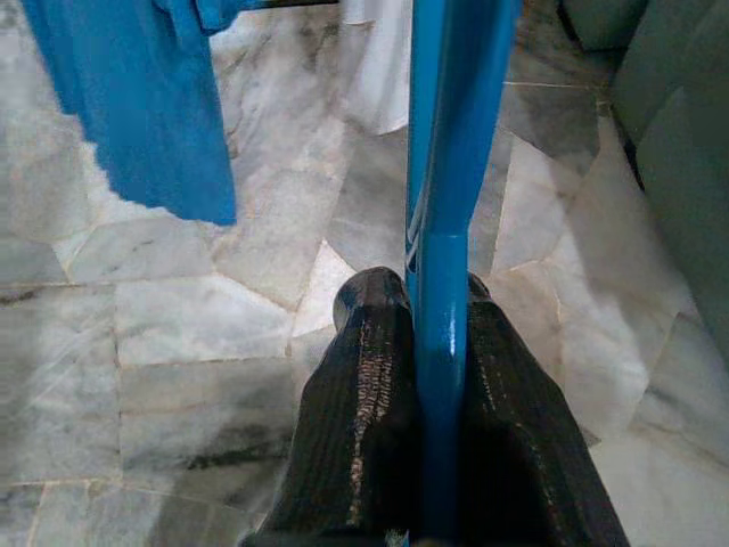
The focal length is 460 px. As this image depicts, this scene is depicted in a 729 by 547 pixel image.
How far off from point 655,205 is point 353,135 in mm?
571

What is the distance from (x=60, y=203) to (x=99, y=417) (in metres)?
0.412

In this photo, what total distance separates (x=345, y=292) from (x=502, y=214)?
32.03 inches

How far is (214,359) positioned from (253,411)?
0.349 feet

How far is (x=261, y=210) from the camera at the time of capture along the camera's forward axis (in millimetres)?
845

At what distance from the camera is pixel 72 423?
69.5cm

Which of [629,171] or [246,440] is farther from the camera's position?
[629,171]

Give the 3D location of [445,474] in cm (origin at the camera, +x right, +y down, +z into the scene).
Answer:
(1.1, 2.8, 6.3)

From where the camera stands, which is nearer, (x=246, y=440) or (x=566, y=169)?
(x=246, y=440)

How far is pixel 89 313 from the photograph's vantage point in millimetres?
767

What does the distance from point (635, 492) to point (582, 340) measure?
0.234 meters

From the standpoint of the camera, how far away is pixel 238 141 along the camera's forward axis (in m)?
0.906

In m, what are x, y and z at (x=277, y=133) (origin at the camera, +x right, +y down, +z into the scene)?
(-0.172, -0.271, 0.915)

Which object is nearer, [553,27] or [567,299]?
[567,299]

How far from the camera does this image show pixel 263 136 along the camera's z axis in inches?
35.96

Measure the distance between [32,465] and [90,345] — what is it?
7.13 inches

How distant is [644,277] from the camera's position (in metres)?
0.826

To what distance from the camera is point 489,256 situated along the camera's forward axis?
821 mm

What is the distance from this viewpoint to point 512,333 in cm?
6.9

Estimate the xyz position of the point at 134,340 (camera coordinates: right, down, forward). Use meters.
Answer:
(-0.372, 0.113, 0.749)

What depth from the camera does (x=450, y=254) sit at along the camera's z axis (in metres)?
0.063
